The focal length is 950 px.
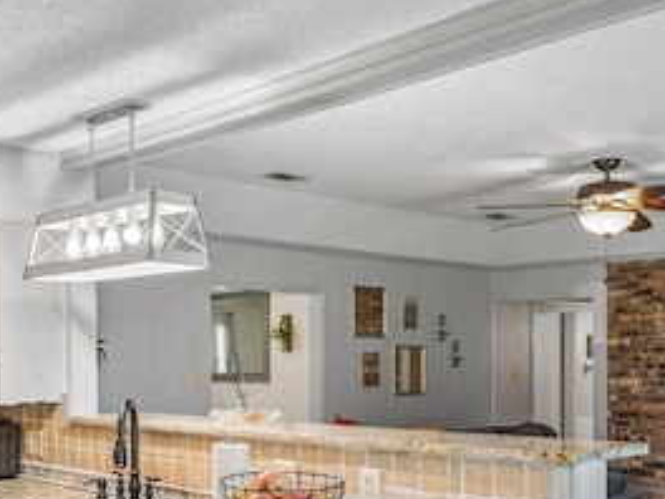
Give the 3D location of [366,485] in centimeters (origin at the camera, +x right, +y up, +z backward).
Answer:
(10, -73, -292)

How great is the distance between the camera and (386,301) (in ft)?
25.0

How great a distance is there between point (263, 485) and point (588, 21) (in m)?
1.46

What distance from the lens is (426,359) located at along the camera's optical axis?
799 centimetres

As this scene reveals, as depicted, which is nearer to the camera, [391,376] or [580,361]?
[391,376]

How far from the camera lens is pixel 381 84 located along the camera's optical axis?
310cm

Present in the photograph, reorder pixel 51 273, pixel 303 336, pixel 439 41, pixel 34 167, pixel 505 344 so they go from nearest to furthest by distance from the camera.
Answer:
pixel 439 41 < pixel 51 273 < pixel 34 167 < pixel 303 336 < pixel 505 344

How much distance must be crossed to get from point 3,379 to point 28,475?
612 mm

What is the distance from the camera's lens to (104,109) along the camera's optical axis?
364cm

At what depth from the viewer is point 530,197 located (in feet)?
21.8

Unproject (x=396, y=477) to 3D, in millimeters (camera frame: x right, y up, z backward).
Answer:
(195, -700, -2881)

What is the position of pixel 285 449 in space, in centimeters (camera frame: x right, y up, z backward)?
(-16, -68, -316)

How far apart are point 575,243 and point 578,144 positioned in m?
3.10

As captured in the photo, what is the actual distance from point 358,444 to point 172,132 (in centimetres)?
155

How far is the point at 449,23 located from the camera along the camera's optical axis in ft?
9.27

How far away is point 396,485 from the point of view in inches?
113

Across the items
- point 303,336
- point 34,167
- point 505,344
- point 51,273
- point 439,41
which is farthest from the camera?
point 505,344

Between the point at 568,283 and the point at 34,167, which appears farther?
the point at 568,283

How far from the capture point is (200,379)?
6.12 metres

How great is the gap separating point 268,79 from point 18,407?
2.34 m

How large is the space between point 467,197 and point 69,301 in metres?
3.09

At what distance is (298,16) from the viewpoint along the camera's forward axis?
2.77 m

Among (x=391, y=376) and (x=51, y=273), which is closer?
(x=51, y=273)
